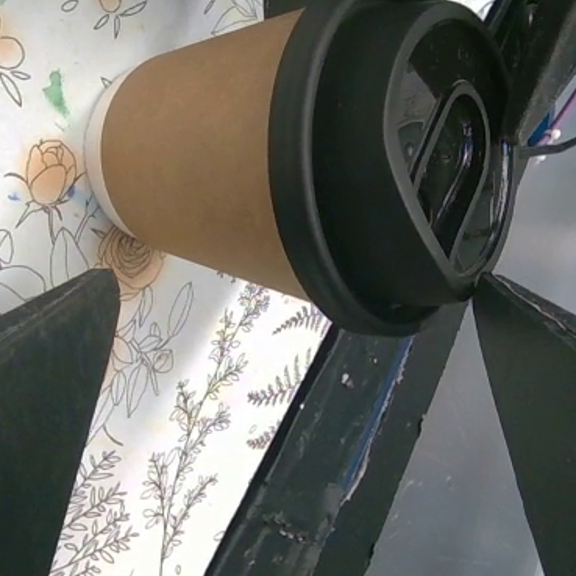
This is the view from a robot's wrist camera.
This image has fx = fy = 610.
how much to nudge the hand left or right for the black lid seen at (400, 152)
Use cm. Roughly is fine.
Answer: 2 cm to the right, roughly.
